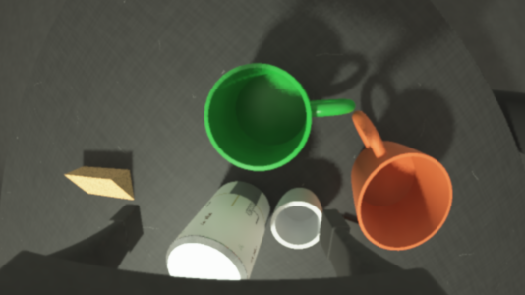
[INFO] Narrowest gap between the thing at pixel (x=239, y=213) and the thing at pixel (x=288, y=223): 7 mm
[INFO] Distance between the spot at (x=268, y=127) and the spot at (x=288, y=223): 104 mm
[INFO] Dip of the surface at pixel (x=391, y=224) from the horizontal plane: 85 deg
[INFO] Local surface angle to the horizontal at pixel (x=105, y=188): 42 deg
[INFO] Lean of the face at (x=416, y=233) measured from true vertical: 3 deg
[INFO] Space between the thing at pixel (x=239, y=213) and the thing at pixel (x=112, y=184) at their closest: 117 mm
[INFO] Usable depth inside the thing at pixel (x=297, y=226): 42 mm
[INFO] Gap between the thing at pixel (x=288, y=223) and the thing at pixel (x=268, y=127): 43 mm
